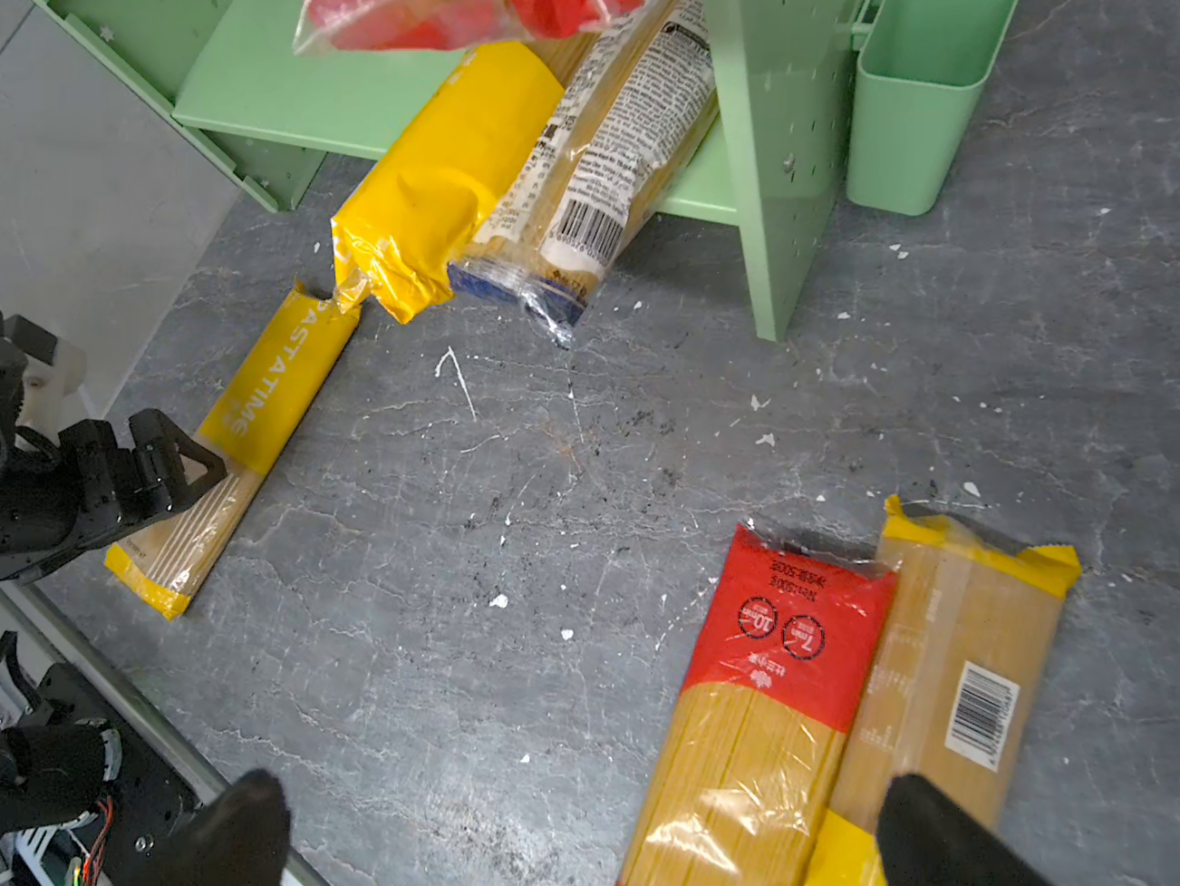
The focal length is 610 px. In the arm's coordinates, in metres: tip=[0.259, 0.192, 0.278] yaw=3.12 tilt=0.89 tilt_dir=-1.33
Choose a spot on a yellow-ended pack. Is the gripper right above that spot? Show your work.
Yellow-ended pack: pixel (977, 607)
Going straight down, the gripper lands at: (739, 746)
Gap right in the image: about 0.117 m
Gap up in the image: about 0.059 m
Image right, in the arm's axes = (cos(yaw), sin(yaw)) = (cos(3.12), sin(3.12)) = (-1.000, 0.022)
Image up, in the arm's axes = (-sin(yaw), cos(yaw)) = (-0.022, -1.000)
Move = gap right * image right + gap up * image up = 0.117 * (-1.000, 0.022) + 0.059 * (-0.022, -1.000) = (-0.118, -0.056) m
Target = tip + move = (0.259, 0.192) + (-0.118, -0.056) = (0.141, 0.136) m
Length of the move = sqrt((-0.118)^2 + (-0.056)^2) = 0.131 m
Lined up (within 0.02 m)? 0.131 >= 0.02, so no
